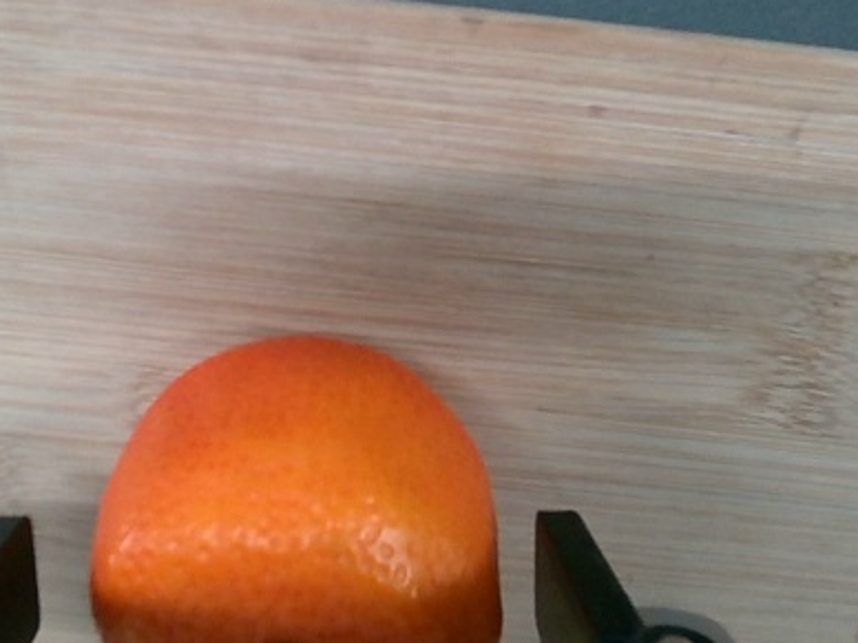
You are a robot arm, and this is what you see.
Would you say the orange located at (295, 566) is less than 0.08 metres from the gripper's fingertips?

Yes

